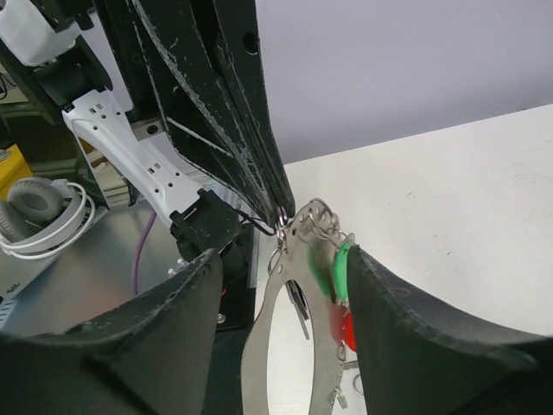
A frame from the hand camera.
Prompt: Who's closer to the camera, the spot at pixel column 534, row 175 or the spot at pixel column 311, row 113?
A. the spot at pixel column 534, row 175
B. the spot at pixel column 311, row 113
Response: A.

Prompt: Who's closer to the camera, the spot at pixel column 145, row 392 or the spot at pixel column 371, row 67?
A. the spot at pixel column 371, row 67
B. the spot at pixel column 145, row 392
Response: B.

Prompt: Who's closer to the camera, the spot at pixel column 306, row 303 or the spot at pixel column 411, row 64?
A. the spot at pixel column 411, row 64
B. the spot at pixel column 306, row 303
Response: B.

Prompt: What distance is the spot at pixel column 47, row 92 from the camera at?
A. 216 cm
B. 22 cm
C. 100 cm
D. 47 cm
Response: D.

